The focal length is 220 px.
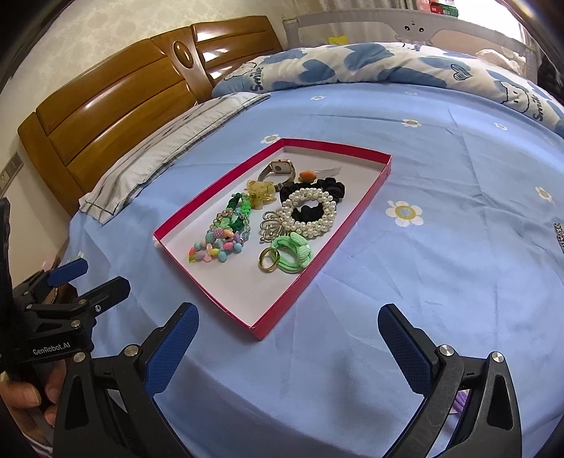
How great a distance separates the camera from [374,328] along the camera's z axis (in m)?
0.15

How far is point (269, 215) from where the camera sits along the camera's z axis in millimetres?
272

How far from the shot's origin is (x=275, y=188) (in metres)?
0.30

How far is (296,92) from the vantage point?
2.317 feet

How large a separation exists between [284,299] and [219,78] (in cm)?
130.2

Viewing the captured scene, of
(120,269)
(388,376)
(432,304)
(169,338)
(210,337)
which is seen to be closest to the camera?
(169,338)

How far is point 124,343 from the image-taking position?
187 millimetres

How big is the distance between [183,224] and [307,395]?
27.1 cm

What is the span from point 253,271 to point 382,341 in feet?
0.46

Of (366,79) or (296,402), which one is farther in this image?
(366,79)

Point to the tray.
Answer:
(208, 289)

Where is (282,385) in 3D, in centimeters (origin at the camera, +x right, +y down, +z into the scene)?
(-0.3, 10.7, 13.6)

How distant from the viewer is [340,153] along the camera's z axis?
0.33 metres

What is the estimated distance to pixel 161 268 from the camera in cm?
24.6

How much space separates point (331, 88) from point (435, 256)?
768mm

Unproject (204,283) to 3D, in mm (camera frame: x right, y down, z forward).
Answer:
(-90, 45, 221)

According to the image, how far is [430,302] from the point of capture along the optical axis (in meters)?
0.15

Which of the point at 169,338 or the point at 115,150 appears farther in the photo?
the point at 115,150
